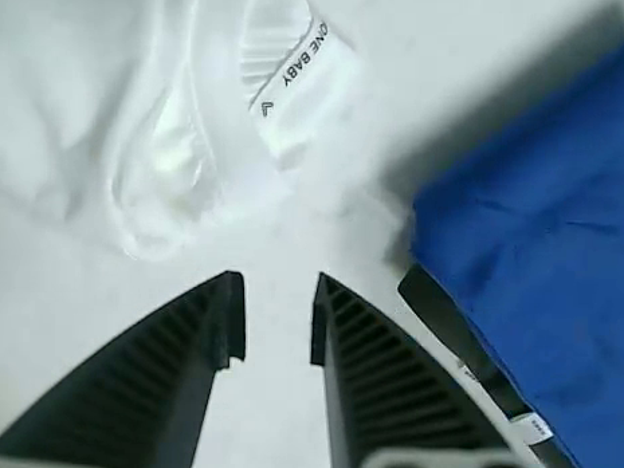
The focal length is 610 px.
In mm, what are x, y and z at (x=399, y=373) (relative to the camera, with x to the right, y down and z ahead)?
(14, 23, 103)

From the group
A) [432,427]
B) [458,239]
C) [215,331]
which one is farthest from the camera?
[458,239]

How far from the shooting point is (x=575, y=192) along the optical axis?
0.212m

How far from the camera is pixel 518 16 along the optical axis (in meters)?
0.230

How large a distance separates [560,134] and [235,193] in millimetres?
114

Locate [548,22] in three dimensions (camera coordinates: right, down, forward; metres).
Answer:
(0.088, -0.079, 0.232)

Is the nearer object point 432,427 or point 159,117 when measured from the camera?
point 432,427

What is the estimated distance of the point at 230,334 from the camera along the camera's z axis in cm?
12.7

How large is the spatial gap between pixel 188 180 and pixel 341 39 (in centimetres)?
7.7

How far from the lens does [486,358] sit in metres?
0.249

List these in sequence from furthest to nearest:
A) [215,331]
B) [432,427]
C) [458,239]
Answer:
[458,239]
[215,331]
[432,427]

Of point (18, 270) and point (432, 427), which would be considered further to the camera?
point (18, 270)

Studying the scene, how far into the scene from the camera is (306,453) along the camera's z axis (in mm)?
264

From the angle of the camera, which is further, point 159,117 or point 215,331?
point 159,117

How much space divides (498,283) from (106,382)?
0.149 m

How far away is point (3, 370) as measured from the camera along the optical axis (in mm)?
231

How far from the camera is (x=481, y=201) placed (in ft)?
0.691

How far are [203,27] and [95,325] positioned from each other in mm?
120

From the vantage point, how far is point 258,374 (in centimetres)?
25.0

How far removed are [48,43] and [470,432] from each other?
18.6 centimetres

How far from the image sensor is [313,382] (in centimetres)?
25.5

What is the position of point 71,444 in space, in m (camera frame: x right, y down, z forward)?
(-0.033, 0.029, 0.083)

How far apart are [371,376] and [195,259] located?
0.143 metres
